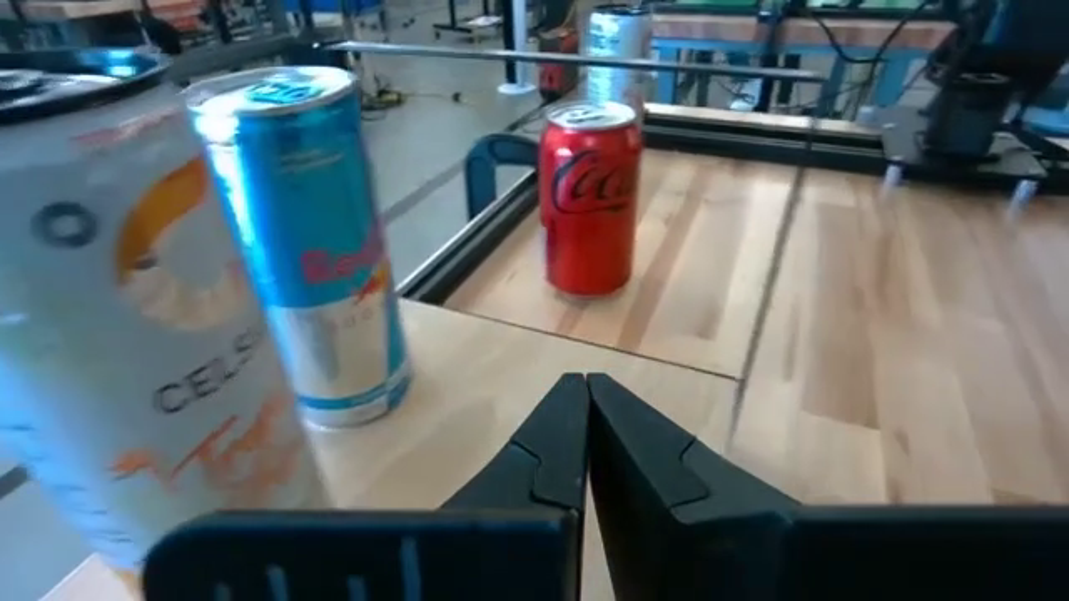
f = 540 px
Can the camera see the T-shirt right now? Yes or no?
no
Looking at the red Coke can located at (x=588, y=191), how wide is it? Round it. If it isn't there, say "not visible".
I'd say 6 centimeters.
